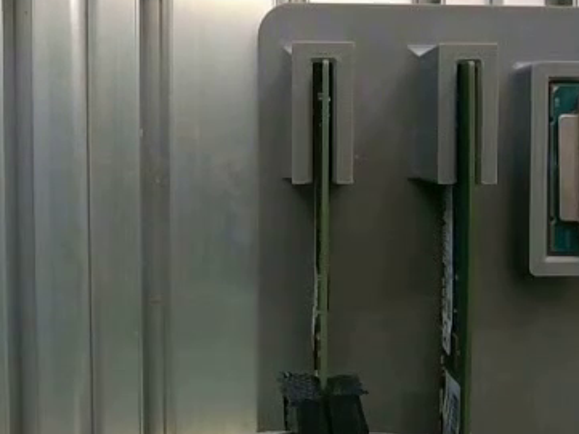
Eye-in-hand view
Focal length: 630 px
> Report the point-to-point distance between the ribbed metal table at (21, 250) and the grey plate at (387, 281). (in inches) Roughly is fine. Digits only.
4
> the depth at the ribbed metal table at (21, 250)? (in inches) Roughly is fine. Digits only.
7
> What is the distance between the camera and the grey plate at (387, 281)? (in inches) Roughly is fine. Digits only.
7
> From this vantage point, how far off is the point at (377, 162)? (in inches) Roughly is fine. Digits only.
7
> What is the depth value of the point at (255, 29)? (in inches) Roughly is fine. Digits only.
7
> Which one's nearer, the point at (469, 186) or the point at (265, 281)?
point at (469, 186)
